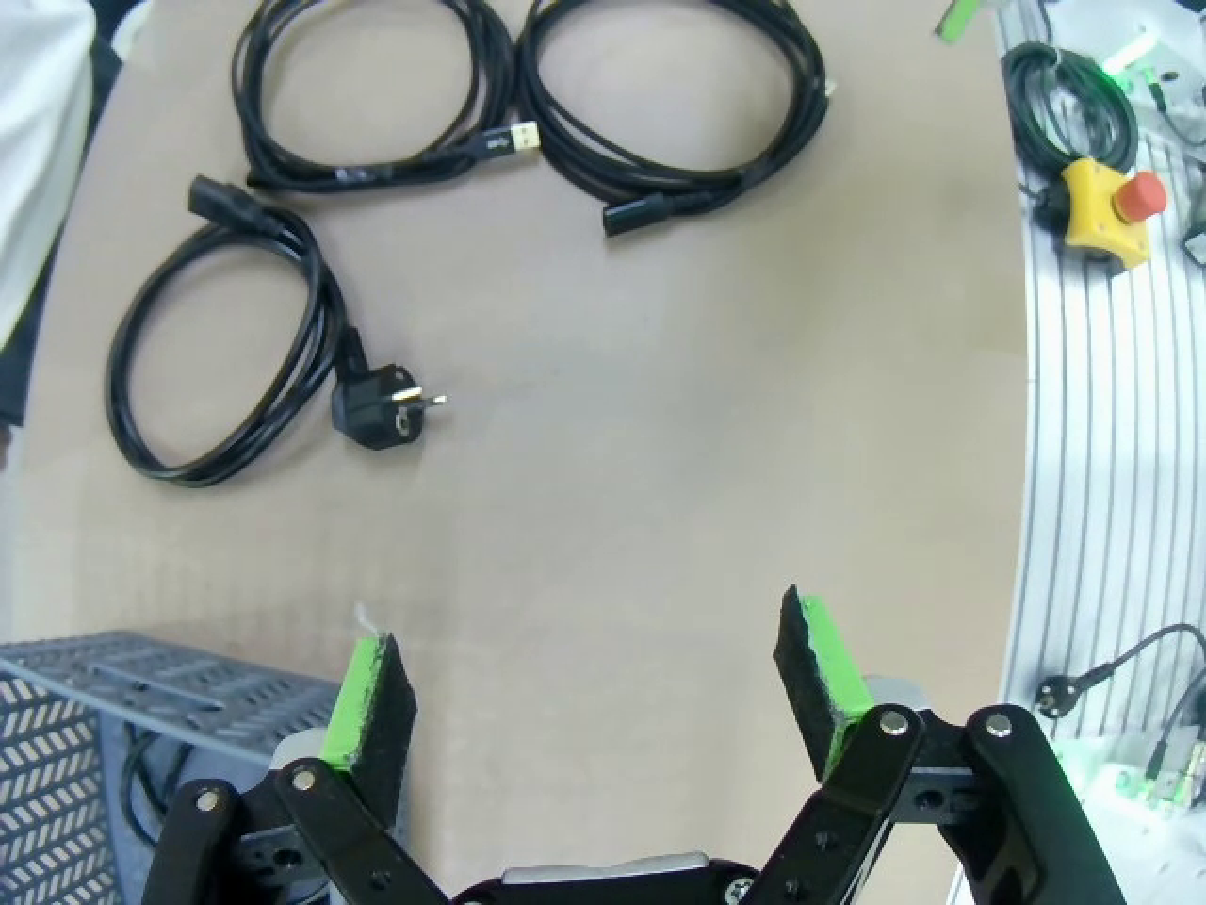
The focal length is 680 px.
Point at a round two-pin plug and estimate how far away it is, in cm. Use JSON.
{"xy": [377, 408], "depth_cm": 29.3}
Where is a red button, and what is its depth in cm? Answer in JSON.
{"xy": [1142, 197], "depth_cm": 38.6}
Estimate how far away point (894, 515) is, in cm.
32.1
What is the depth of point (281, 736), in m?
0.218
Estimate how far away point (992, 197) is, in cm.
33.4
